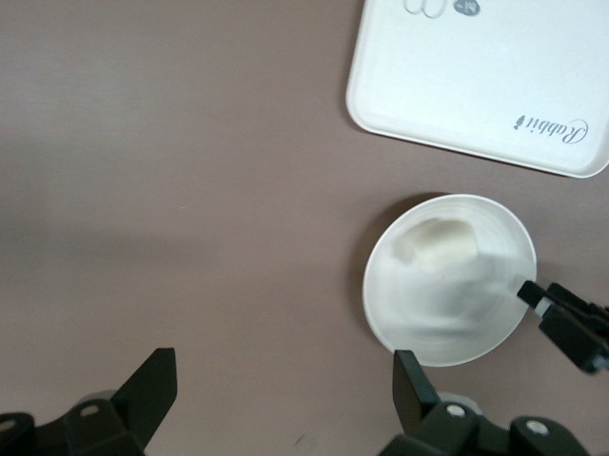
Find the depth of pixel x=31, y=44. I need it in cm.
approximately 33.3 cm

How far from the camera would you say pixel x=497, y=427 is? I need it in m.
approximately 0.106 m

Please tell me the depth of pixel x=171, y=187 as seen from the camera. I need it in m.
approximately 0.372 m

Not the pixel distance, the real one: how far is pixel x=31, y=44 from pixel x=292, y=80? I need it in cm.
approximately 23.9 cm

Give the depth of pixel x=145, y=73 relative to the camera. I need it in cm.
approximately 34.8 cm

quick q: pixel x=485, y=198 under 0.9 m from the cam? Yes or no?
yes

